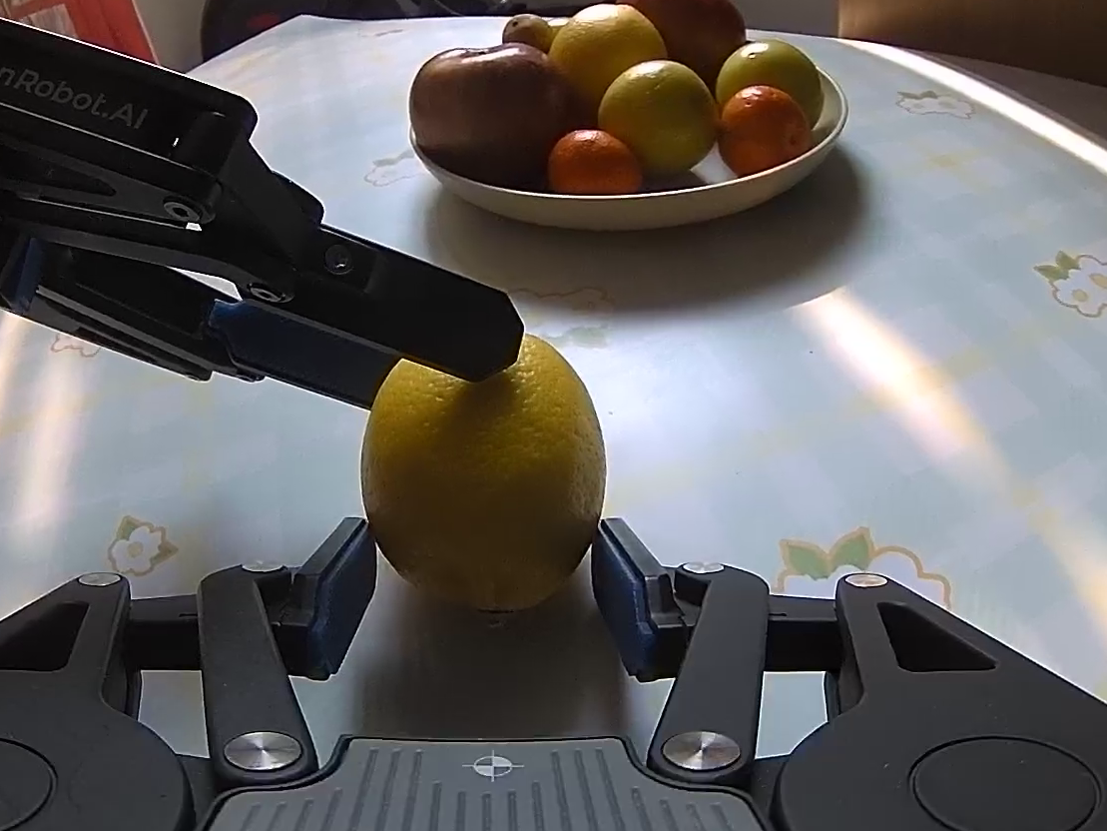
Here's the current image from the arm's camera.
Robot gripper fingers open to 73mm: is the lemon at (481, 481) narrow enough to fit between them?
a: Yes
b: No
a
The beige shallow fruit bowl at (709, 193) is fixed in place. Closer to the camera or farther from it: which way does the lemon at (481, 481) have to go to reach it?
a: closer
b: farther
b
Horizontal direction for moving the lemon at (481, 481) to the orange at (765, 130)? (left/right)
a: right
b: left
a
hey, quick one: if someone slid the orange at (765, 130) over to the lemon at (481, 481), would it be getting closer to the camera or farther from it?
a: closer
b: farther
a
Looking at the picture, would you say the beige shallow fruit bowl at (709, 193) is left or right of the lemon at (481, 481)?
a: right
b: left
a
To get the lemon at (481, 481) to the orange at (765, 130), which way does it have to go in the frame: down or up?
a: down
b: up
b
quick one: in the image, would the lemon at (481, 481) go down or up to get to the beige shallow fruit bowl at (709, 193)?
a: up
b: down
a
